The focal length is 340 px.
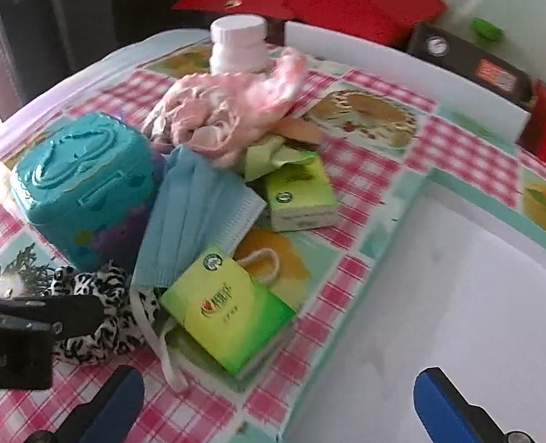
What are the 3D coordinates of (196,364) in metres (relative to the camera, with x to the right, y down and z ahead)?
(-0.044, 0.080, 0.175)

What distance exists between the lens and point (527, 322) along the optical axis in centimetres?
18.9

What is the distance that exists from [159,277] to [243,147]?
9.9 cm

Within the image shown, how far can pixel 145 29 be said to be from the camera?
2.148ft

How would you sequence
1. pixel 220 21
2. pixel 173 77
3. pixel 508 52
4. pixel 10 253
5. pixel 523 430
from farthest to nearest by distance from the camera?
1. pixel 508 52
2. pixel 173 77
3. pixel 220 21
4. pixel 10 253
5. pixel 523 430

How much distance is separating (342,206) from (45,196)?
0.205 metres

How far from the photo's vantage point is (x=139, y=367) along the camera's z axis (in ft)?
0.562

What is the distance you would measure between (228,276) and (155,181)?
0.073 m

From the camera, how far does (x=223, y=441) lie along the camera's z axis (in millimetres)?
146

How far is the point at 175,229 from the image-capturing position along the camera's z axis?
0.623ft

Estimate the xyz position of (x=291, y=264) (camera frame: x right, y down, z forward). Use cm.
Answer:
(1.2, 2.8, 22.1)

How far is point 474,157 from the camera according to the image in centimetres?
31.8

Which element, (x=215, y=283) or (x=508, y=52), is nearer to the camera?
(x=215, y=283)

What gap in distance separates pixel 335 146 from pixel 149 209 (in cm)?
18.7

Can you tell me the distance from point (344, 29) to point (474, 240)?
1.311 ft

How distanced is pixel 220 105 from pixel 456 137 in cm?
26.8

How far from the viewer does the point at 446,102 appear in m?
0.426

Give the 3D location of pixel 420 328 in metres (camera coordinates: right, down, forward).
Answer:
(0.092, 0.064, 0.188)

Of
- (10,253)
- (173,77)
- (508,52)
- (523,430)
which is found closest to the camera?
(523,430)

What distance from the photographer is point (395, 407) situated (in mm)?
156

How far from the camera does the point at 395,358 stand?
0.574ft

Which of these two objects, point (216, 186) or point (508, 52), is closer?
point (216, 186)

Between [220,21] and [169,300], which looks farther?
[220,21]
